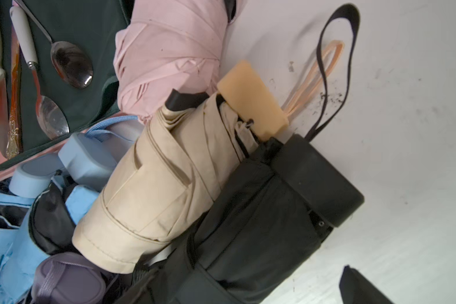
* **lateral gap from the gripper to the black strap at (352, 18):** 0.072 metres right
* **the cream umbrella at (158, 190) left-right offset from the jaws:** 0.060 metres left
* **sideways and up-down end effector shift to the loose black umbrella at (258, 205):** 0.003 metres right, 0.019 metres up
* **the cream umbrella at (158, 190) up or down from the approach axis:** up
